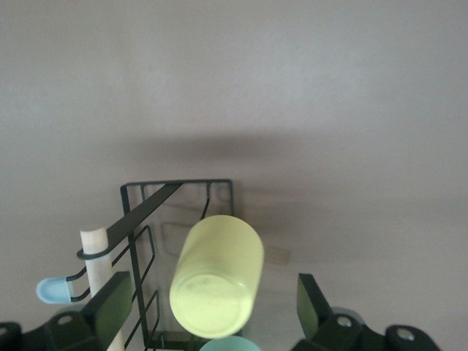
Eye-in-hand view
(1) Check whether the width of the yellow cup is under 12 centimeters.
Solution: Yep
(2) Longest visible extent of the yellow cup?
Solution: Around 9.6 centimeters
(3) distance camera the yellow cup
Solution: Around 18.6 centimeters
